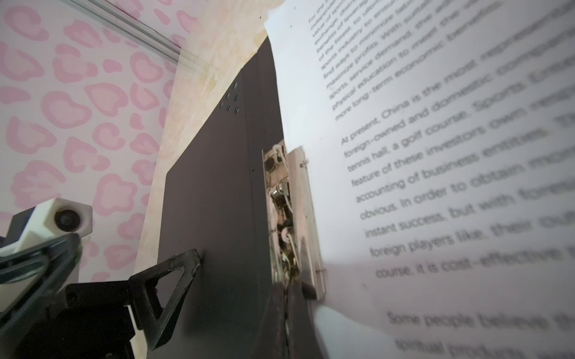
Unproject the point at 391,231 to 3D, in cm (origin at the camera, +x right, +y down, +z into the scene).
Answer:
(3.5, 1.6, 6.6)

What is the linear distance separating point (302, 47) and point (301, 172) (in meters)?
0.08

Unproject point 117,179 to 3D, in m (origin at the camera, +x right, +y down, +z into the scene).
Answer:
(-0.396, -0.001, 0.472)

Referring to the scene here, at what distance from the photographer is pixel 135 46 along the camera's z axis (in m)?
0.52

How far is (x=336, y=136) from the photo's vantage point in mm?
91

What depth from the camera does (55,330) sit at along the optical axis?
0.15m

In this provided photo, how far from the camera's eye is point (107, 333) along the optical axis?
0.17m

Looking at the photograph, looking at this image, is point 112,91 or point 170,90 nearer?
point 112,91

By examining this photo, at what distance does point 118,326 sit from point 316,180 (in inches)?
8.23

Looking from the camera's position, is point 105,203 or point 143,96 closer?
point 105,203

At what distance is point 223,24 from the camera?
0.31m

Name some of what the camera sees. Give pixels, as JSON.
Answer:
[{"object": "metal clip", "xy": [290, 211]}]

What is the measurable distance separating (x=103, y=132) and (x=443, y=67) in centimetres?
62.0

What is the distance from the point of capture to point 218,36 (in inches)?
12.54

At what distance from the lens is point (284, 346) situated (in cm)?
6.6

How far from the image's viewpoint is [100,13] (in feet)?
1.49

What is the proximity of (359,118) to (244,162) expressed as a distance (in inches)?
3.58

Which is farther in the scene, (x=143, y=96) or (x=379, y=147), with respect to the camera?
(x=143, y=96)
